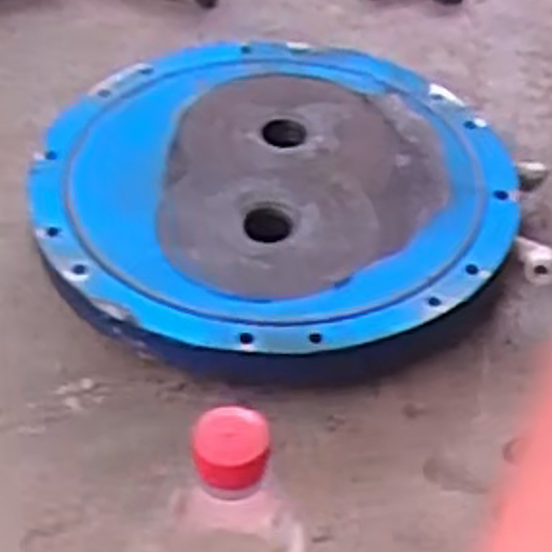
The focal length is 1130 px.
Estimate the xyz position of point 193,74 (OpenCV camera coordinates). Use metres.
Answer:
(-0.070, -0.171, 0.980)

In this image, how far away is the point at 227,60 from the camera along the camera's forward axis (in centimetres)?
99.7

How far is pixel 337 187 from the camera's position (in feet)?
2.87

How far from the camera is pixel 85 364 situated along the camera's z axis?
2.623 ft

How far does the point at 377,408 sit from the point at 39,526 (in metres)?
0.24

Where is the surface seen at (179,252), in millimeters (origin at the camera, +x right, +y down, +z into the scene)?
(-68, -16, 805)

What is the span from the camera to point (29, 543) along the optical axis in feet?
2.25

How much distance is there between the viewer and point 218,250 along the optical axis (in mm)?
806

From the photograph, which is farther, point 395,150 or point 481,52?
point 481,52

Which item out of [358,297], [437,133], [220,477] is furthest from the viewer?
[437,133]

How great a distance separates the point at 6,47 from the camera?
1.15 meters

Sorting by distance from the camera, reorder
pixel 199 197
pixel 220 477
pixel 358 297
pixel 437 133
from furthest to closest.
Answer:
pixel 437 133 > pixel 199 197 > pixel 358 297 > pixel 220 477

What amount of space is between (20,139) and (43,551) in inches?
17.16

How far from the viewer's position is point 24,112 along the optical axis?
1.06 metres

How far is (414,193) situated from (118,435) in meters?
0.30

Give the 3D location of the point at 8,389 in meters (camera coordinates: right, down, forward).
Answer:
(-0.183, 0.078, 0.776)

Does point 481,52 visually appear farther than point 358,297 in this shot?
Yes

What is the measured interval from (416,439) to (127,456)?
19.3 centimetres

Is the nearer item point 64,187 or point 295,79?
point 64,187

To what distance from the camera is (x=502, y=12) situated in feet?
4.04

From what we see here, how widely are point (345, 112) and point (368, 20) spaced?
0.32 metres

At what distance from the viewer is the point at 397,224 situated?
84.8 cm

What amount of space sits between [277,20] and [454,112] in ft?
1.16
